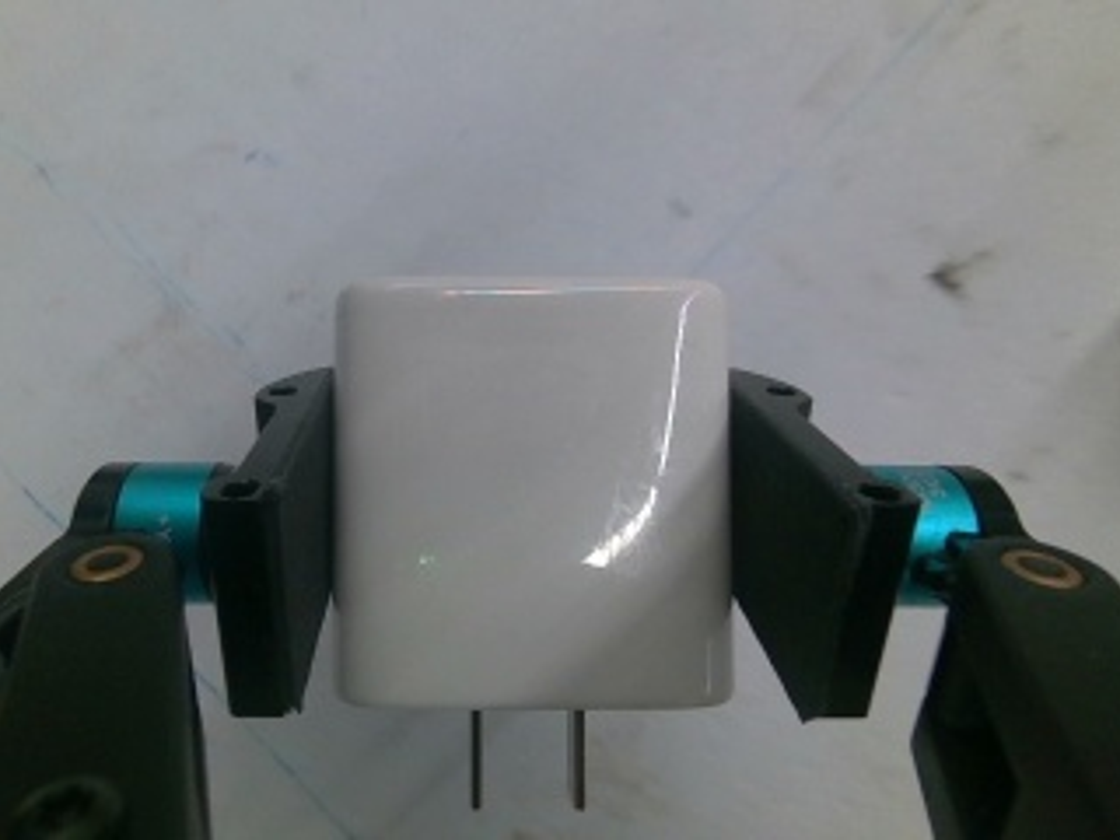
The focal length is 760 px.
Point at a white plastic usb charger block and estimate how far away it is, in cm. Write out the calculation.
Pixel: (533, 596)
Opposite edges: (337, 495), (726, 495)
Apparent span = 726 − 337 = 389 px
True span ≈ 4.7 cm
Distance from the camera = focal length × true span / apparent span = 760 × 4.7 / 389 = 9.2 cm
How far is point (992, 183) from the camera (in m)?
0.164
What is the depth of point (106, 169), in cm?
17.8
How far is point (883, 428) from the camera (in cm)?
15.7
